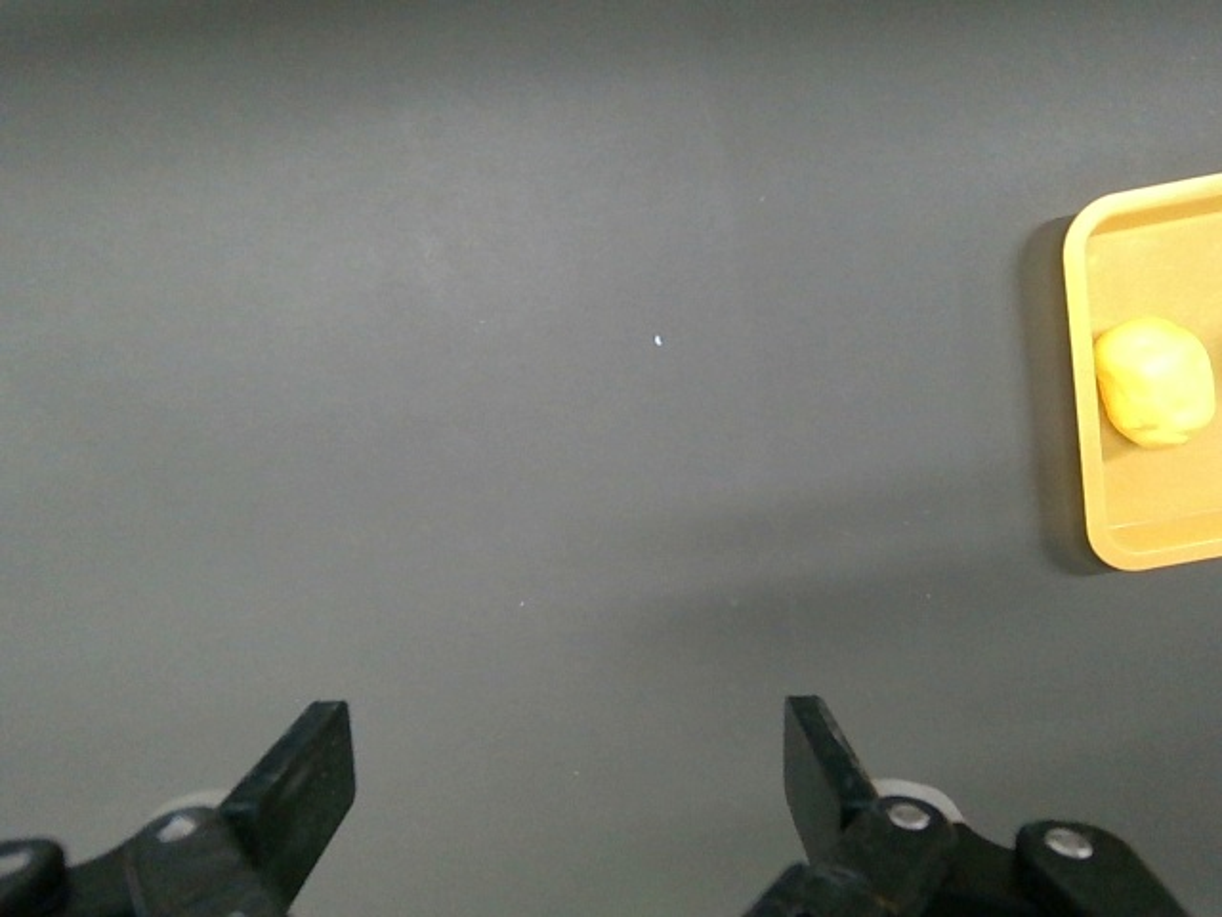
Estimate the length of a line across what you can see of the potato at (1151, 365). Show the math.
Actual size: about 8.9 cm
Opposite edges: (1143, 316), (1166, 445)
Apparent size = sqrt((1166 - 1143)^2 + (445 - 316)^2) = 131 px
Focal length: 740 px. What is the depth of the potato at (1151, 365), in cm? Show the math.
Distance from the camera = focal length * actual size / apparent size = 740 * 8.9 / 131 = 50.3 cm
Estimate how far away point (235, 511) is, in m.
0.546
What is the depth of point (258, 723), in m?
0.573
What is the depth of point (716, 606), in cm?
55.9
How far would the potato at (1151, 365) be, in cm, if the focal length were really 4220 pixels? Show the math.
Distance from the camera = focal length * actual size / apparent size = 4220 * 8.9 / 131 = 286.7 cm
